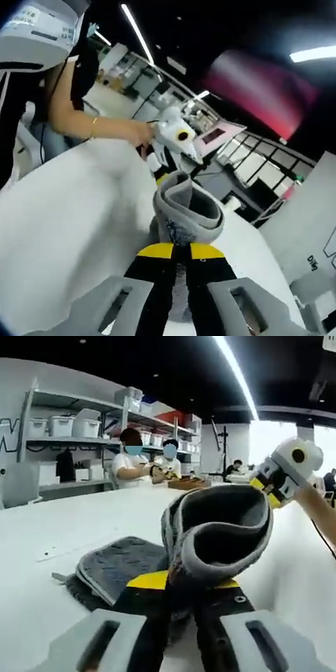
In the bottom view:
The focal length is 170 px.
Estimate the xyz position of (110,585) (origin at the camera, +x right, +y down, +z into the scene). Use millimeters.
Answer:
(-81, 113, 212)

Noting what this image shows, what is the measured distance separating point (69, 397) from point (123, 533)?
2.141 meters

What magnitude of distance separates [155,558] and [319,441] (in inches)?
249.08

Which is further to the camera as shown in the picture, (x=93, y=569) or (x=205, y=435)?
(x=205, y=435)

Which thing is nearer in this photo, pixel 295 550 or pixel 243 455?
pixel 295 550

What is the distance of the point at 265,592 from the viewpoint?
224 mm

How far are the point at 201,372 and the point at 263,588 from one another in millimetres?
3686

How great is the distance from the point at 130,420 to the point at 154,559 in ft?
10.822

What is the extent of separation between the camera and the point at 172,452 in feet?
7.578

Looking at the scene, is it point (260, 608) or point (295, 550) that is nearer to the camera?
point (260, 608)

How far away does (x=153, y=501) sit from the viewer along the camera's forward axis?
34.94 inches

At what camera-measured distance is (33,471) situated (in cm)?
126.6

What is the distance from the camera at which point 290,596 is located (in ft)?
0.658

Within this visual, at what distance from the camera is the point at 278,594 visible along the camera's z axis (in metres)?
0.212

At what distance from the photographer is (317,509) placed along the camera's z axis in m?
0.263

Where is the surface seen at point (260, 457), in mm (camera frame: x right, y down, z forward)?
(3032, -1527, 4961)

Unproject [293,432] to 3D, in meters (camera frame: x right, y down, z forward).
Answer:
(4.198, -2.380, 4.343)

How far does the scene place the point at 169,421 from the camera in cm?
425.3

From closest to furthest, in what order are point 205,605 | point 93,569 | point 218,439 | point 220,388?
point 205,605 → point 93,569 → point 218,439 → point 220,388

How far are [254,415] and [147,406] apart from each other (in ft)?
11.132

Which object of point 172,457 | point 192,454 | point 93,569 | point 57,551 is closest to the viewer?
point 93,569

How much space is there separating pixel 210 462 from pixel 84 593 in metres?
5.402

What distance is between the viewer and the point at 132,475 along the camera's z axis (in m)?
1.474
